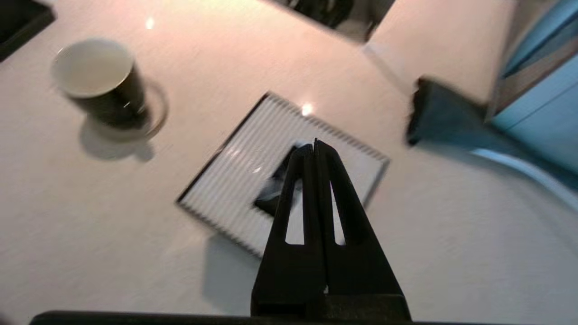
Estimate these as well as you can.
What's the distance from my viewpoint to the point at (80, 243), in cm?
34.3 cm

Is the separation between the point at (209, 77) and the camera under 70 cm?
yes

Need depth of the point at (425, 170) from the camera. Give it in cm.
42.7 cm

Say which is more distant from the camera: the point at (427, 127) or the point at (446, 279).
the point at (427, 127)

